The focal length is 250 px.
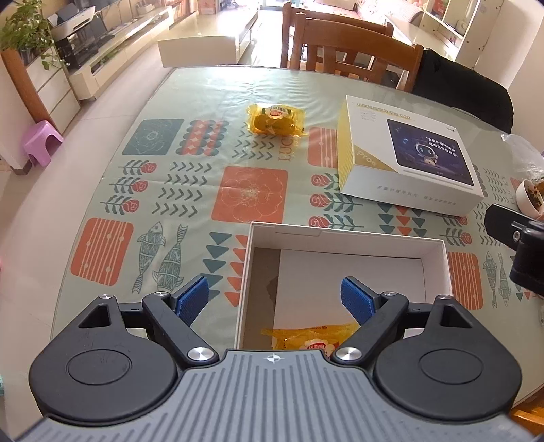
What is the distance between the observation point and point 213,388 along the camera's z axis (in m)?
0.05

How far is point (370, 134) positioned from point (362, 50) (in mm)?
482

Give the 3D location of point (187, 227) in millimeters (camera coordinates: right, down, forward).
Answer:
(-123, 13, 337)

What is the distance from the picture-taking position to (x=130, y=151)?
40.3 cm

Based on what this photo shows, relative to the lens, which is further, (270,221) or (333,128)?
(333,128)

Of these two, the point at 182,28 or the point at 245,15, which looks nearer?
the point at 182,28

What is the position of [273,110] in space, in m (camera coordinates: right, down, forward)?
(-0.004, -0.179, 0.393)

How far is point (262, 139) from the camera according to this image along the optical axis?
16.86 inches

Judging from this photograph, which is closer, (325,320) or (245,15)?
(325,320)

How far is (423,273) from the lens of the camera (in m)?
0.31

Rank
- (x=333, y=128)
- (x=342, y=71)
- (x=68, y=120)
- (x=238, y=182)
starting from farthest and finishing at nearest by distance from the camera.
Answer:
(x=68, y=120) > (x=342, y=71) > (x=333, y=128) > (x=238, y=182)

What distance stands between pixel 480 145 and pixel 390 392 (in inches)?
28.84

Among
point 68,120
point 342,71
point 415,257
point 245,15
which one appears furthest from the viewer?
point 245,15

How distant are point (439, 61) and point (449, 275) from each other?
696 mm

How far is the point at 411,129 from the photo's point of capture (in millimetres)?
372

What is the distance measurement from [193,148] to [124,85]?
2.18 m

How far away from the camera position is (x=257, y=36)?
2.29 m

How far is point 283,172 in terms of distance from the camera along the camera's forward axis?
1.289 ft

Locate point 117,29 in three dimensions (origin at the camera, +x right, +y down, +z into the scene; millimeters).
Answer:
(-1795, -2152, 1820)

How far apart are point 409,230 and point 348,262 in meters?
0.13

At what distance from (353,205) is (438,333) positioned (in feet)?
1.06

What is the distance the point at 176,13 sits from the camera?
2.51 m

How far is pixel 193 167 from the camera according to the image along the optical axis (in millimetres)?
391
